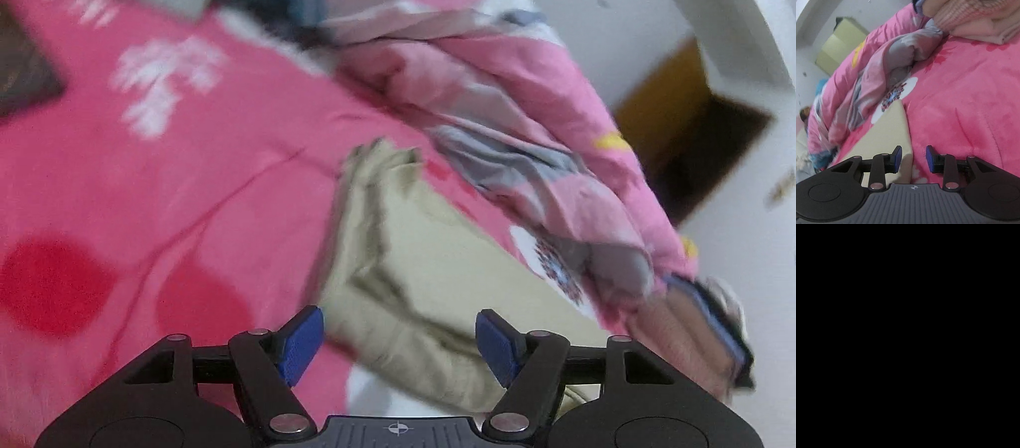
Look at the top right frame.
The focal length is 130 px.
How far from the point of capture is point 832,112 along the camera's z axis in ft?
1.839

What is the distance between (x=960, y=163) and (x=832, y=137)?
26.39 inches

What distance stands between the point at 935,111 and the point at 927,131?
0.125ft

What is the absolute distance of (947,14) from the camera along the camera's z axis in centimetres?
24.5

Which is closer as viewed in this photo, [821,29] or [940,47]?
[940,47]

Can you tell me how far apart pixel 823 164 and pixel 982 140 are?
0.865 meters

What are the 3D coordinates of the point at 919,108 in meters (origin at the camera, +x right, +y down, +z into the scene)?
(0.022, -0.008, 0.254)

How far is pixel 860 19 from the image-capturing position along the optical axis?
75.65 inches

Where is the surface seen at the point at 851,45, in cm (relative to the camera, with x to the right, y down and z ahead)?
(-99.7, -117.9, 188.2)

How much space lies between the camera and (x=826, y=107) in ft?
1.797

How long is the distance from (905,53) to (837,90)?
36.0 centimetres

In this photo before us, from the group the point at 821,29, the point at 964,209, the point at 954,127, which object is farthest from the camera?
the point at 821,29

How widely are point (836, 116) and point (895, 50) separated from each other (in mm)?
423

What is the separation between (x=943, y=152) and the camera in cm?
13.5

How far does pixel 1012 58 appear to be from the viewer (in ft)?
0.455

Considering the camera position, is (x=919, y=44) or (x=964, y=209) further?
(x=919, y=44)

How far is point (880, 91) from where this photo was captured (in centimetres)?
51.0

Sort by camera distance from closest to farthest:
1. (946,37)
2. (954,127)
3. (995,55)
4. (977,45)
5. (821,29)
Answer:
1. (954,127)
2. (995,55)
3. (977,45)
4. (946,37)
5. (821,29)

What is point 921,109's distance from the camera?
0.244m

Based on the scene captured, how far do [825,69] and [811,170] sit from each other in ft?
6.937

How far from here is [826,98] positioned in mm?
538

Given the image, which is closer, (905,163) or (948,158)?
(948,158)

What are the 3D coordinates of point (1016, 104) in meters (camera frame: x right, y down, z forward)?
(0.112, -0.009, 0.099)
